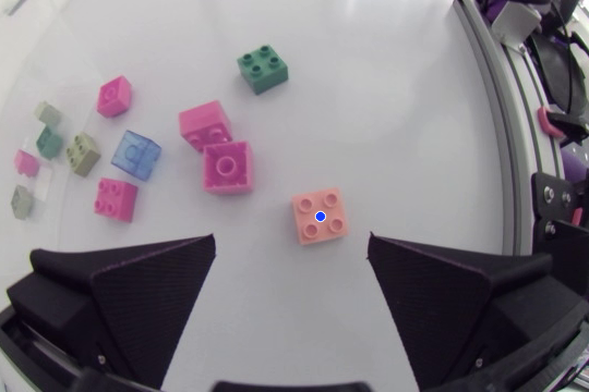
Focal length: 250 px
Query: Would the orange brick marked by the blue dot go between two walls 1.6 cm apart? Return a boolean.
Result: false
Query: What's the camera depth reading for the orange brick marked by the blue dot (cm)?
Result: Judging by eye, the orange brick marked by the blue dot is 15.2 cm from the camera.
